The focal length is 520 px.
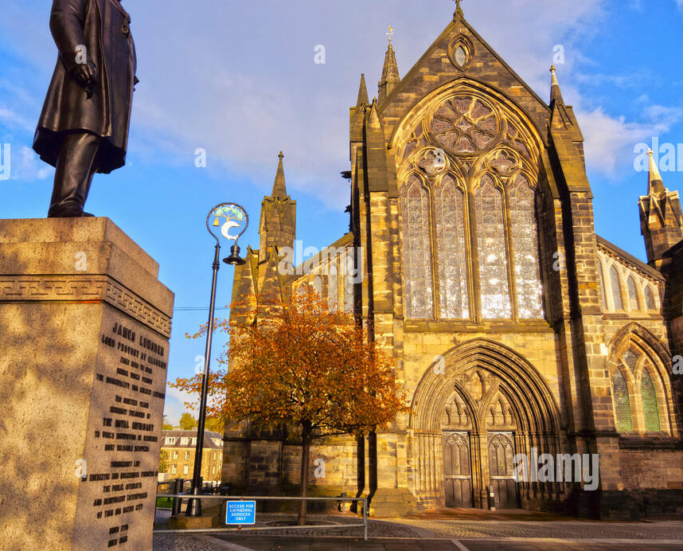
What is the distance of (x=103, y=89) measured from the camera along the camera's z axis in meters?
3.97

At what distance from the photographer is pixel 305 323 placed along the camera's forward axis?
15.2 metres

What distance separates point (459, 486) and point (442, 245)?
378 inches

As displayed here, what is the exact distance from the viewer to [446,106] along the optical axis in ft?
78.8

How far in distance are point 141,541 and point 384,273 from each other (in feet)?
52.1

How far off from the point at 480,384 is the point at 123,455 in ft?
61.9

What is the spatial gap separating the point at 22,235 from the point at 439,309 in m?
18.5

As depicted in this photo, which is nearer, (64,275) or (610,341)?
(64,275)

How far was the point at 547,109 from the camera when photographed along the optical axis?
23433 millimetres

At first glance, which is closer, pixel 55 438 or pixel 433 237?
pixel 55 438

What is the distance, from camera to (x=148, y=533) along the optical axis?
3.76m

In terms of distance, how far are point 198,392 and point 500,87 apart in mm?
18484

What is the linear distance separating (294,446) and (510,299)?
10292 millimetres

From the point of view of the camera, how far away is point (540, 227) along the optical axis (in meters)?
22.2

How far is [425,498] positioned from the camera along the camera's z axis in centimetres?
1863

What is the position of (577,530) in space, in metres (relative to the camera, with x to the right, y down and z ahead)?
(6.43, 6.98, 14.13)

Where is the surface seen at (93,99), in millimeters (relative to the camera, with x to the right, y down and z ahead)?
(-1881, -1324, 3924)

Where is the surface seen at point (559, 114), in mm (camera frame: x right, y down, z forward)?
(9234, -6817, 22847)

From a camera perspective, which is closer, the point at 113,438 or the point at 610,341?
the point at 113,438

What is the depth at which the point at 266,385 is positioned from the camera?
1407cm

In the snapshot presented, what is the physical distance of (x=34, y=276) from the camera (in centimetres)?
320
